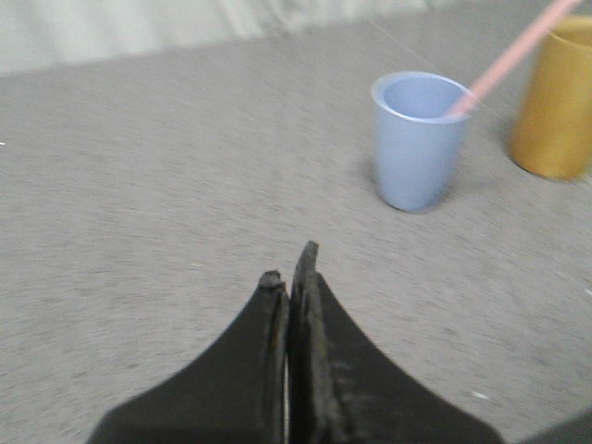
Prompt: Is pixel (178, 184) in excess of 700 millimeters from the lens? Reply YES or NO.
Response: NO

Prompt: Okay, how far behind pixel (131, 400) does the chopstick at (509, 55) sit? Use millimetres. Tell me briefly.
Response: Around 245 millimeters, I think.

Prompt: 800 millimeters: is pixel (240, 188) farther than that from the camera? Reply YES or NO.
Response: NO

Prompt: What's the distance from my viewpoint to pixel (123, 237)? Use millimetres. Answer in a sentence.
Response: Pixel (123, 237) sits about 403 millimeters away.

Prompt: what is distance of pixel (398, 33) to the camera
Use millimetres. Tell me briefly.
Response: Roughly 733 millimeters.

